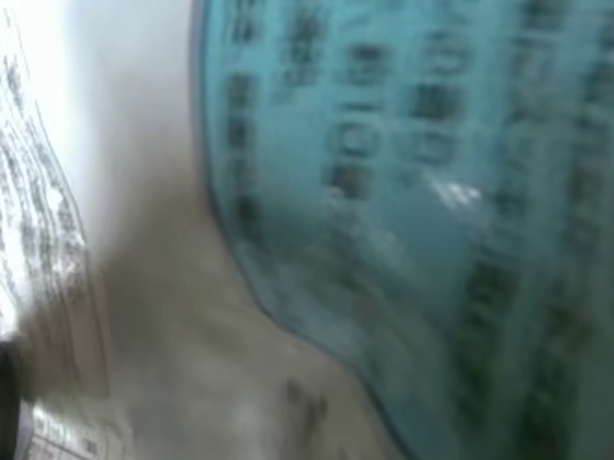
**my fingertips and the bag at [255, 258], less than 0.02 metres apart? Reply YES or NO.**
NO

